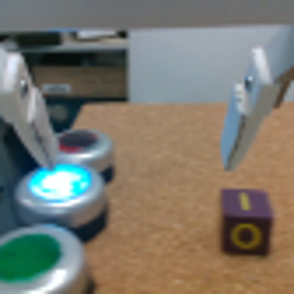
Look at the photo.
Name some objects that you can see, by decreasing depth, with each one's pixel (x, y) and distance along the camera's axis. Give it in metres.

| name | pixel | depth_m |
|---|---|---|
| brown cardboard box | [54, 82] | 1.570 |
| shelf | [68, 43] | 1.461 |
| glowing blue push button | [61, 183] | 0.286 |
| purple cube | [246, 215] | 0.259 |
| green push button | [26, 257] | 0.228 |

